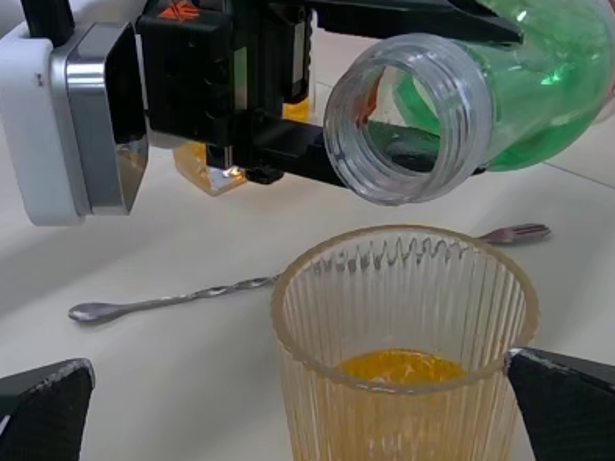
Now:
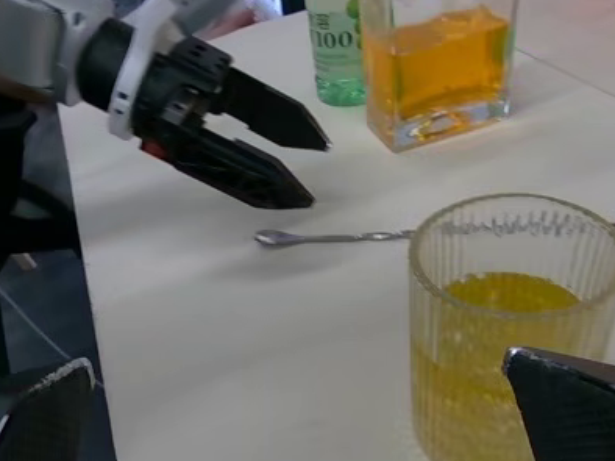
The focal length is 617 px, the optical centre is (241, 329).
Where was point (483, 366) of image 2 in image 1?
[393, 450]
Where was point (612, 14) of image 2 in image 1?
hidden
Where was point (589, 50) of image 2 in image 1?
hidden
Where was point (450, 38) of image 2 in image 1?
hidden
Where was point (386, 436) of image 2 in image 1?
out of view
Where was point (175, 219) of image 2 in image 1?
out of view
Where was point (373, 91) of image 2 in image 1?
hidden
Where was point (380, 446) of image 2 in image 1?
out of view
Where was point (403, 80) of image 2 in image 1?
hidden
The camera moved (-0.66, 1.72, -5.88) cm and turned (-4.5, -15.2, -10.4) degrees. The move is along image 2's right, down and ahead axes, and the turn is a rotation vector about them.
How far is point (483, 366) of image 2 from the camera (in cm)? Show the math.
In image 1: (393, 450)
Lens distortion: small
Corrected for the turn = (393, 450) rotated by (4.5, 15.2, 10.4) degrees = (555, 453)
Parallax in y = 453 − 366 = 87 px
Pixels from centre = 453 − 329 = 124 px
Depth = (focal length × move down − pixels from centre × move ahead) / parallax = (617 × 1.72 − 124 × (-5.88)) / 87 = (1061.24 − (-729.12)) / 87 = 1790.36 / 87 = 20.6 cm
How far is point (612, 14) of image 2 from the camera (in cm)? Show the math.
In image 1: hidden, so can't triangulate
Estimated depth ≈ 54.9 cm
